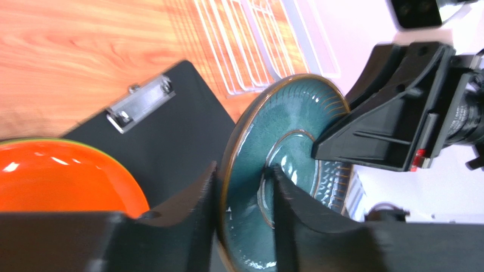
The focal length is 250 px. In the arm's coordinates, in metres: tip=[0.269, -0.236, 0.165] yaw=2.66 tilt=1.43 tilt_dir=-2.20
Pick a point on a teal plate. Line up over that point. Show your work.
Teal plate: at (301, 105)
Spot straight below the gripper: (244, 169)
Offset right in the image ~ 0.016 m
Offset up in the image ~ 0.039 m
Image right, in the arm's axes = (cos(yaw), sin(yaw)) = (cos(2.66), sin(2.66)) = (-0.886, 0.463)
Image up, in the arm's axes = (-sin(yaw), cos(yaw)) = (-0.463, -0.886)
Move = offset right * image right + offset up * image up = 0.016 * (-0.886, 0.463) + 0.039 * (-0.463, -0.886) = (-0.032, -0.027) m
Target = tip + move = (0.269, -0.236) + (-0.032, -0.027) = (0.237, -0.263) m
Distance to move = sqrt((-0.032)**2 + (-0.027)**2) = 0.042 m
Lined up to begin with (within 0.02 m)? 0.042 >= 0.02, so no
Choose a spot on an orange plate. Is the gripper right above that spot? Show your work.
Orange plate: at (61, 176)
Spot straight below the gripper: (244, 169)
Offset right in the image ~ -0.069 m
Offset up in the image ~ 0.011 m (as if seen from straight overhead; perspective puts the point's pixel below the landing spot)
Image right, in the arm's axes = (cos(yaw), sin(yaw)) = (cos(2.66), sin(2.66)) = (-0.886, 0.463)
Image up, in the arm's axes = (-sin(yaw), cos(yaw)) = (-0.463, -0.886)
Move = offset right * image right + offset up * image up = -0.069 * (-0.886, 0.463) + 0.011 * (-0.463, -0.886) = (0.056, -0.042) m
Target = tip + move = (0.269, -0.236) + (0.056, -0.042) = (0.325, -0.278) m
Distance to move = sqrt(0.056**2 + (-0.042)**2) = 0.070 m
Lined up (within 0.02 m)? 0.070 >= 0.02, so no
